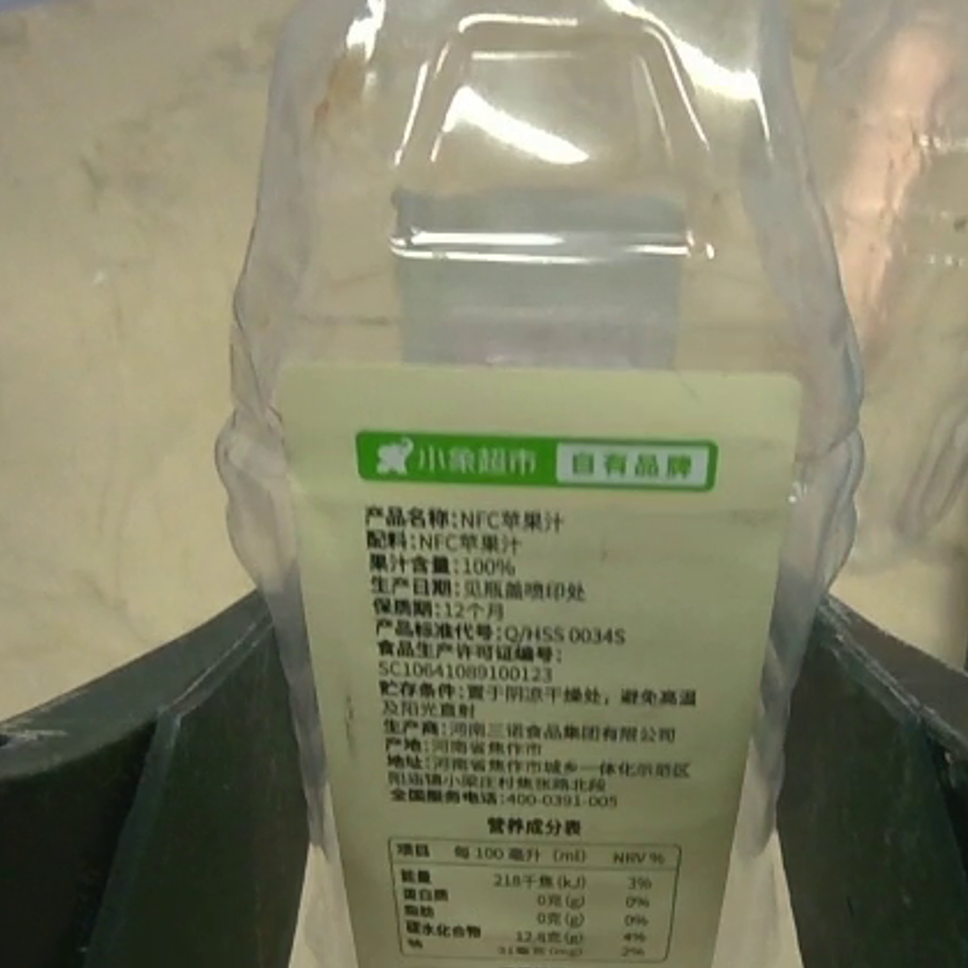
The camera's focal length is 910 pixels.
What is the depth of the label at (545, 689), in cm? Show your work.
Real span ≈ 4.8 cm
Opposite edges: (318, 687), (759, 692)
Span in the image = √((759 - 318)² + (692 - 687)²) = 441 px
Depth = focal length × real span / span in the image = 910 × 4.8 / 441 = 9.9 cm
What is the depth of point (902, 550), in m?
0.283
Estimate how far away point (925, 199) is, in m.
0.183
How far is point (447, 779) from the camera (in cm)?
10.3
